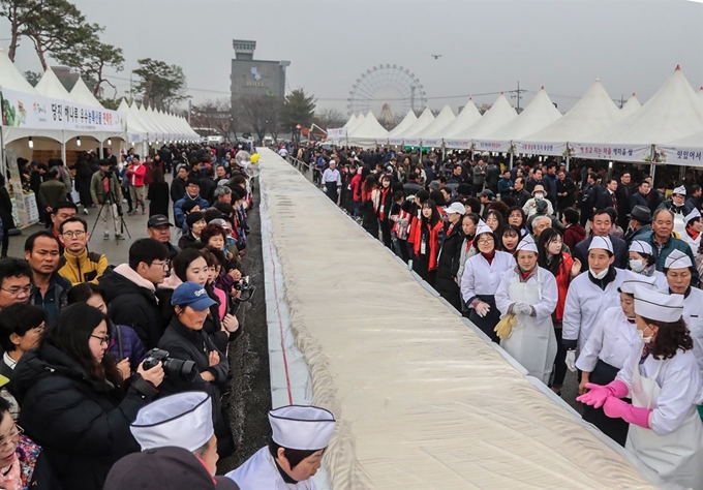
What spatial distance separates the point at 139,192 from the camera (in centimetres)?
1524

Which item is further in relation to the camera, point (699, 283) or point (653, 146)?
point (653, 146)

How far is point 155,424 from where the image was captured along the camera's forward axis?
1647 mm

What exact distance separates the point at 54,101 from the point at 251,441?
37.8 ft

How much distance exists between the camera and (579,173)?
18766 millimetres

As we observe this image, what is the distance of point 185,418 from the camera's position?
1678 mm

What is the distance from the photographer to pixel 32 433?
7.32 feet

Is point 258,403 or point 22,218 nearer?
point 258,403

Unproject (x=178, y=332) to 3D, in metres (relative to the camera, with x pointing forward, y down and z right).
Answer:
(2.91, 0.45, -0.90)

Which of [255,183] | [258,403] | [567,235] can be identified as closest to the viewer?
[258,403]

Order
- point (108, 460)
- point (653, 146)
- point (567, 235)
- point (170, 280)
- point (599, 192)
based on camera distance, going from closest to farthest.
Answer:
point (108, 460), point (170, 280), point (567, 235), point (599, 192), point (653, 146)

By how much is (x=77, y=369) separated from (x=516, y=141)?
18.2 meters

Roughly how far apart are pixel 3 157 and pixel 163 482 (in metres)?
11.0

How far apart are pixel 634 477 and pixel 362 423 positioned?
114cm

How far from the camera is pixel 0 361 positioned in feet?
8.62

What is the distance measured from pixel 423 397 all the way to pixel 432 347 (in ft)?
2.32

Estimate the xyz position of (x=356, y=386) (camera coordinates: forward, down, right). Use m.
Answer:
(2.97, 0.75, 0.02)

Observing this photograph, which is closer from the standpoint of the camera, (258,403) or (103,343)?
(103,343)

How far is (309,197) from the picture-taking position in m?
13.0

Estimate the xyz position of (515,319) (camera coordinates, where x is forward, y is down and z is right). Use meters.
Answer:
(4.24, 0.57, 1.24)

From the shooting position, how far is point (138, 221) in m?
13.4

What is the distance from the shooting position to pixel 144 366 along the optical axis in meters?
2.39

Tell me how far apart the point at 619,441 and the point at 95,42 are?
42.1 m
